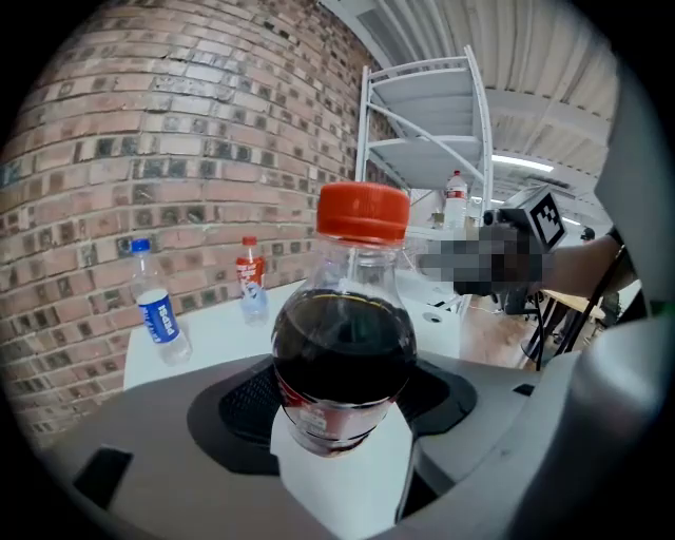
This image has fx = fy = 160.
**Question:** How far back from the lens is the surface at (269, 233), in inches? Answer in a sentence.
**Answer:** From the viewpoint of this photo, the surface at (269, 233) is 20.4 in away.

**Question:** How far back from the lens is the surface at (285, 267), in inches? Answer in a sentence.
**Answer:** From the viewpoint of this photo, the surface at (285, 267) is 23.7 in away.

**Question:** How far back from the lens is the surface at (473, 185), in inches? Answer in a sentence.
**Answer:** From the viewpoint of this photo, the surface at (473, 185) is 34.1 in away.

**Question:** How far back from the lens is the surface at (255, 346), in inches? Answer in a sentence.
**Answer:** From the viewpoint of this photo, the surface at (255, 346) is 11.8 in away.

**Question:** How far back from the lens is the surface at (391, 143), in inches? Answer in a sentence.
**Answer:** From the viewpoint of this photo, the surface at (391, 143) is 25.7 in away.

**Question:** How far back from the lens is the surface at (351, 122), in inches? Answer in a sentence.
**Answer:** From the viewpoint of this photo, the surface at (351, 122) is 26.5 in away.

